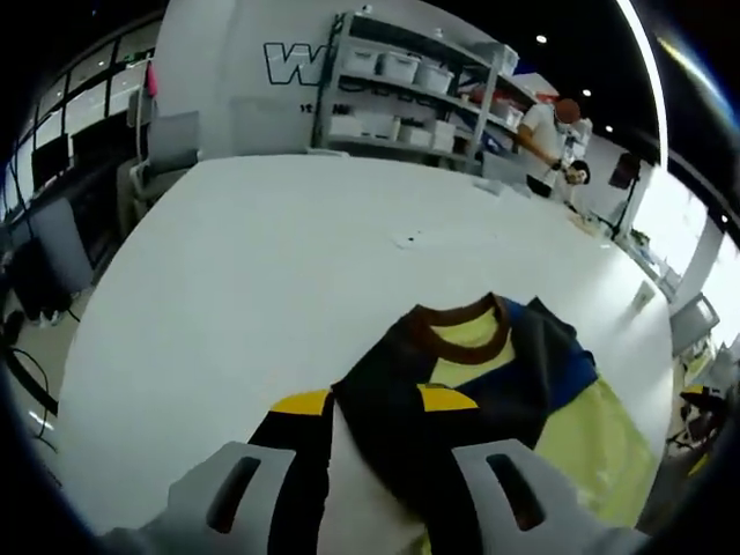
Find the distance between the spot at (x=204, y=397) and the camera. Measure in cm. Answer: 13.7 centimeters
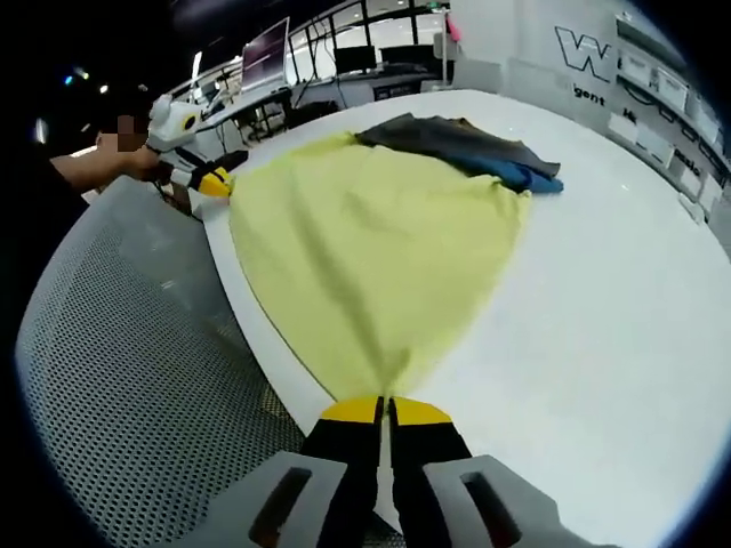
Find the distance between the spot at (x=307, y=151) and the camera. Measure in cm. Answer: 33.7 centimeters
